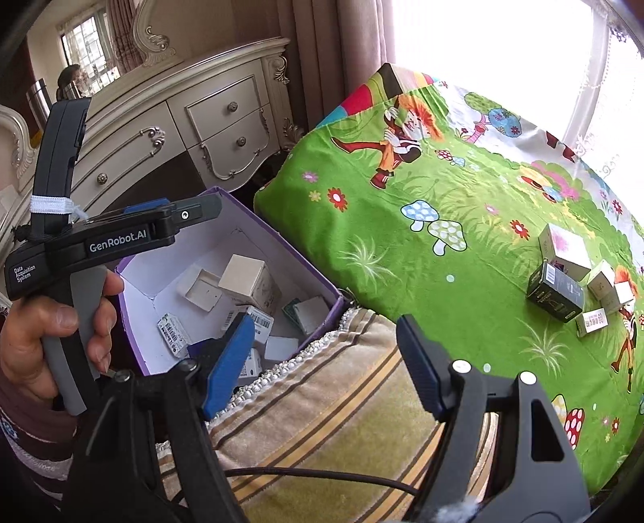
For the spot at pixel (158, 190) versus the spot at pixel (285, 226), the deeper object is the spot at pixel (158, 190).
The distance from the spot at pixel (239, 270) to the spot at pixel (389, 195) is 22.9 centimetres.
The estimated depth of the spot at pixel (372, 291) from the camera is 26.0 centimetres.
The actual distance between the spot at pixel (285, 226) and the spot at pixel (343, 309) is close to 13.6 centimetres.
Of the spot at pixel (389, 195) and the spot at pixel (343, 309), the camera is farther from the spot at pixel (389, 195).
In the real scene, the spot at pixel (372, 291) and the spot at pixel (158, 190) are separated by 58.4 centimetres, point to point.
